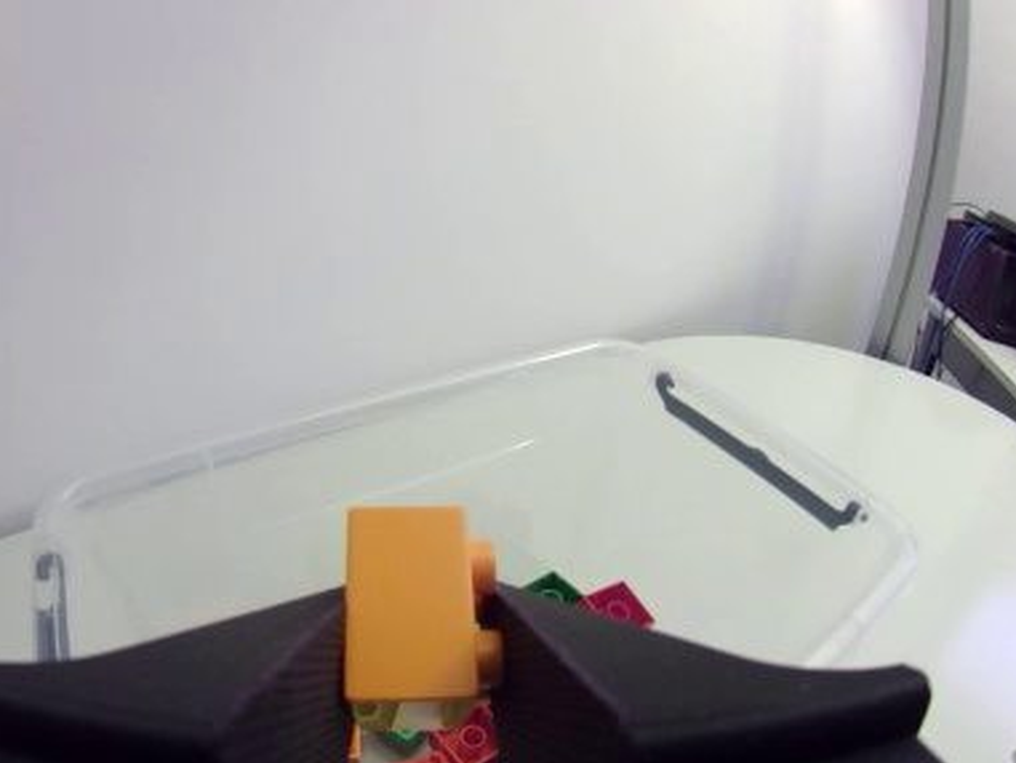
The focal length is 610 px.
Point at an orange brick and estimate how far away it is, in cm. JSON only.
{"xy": [414, 604], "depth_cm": 8.8}
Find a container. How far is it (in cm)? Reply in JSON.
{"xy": [769, 494], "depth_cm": 23.3}
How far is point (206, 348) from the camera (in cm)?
46.0
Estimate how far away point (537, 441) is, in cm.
29.1
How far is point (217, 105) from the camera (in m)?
0.367
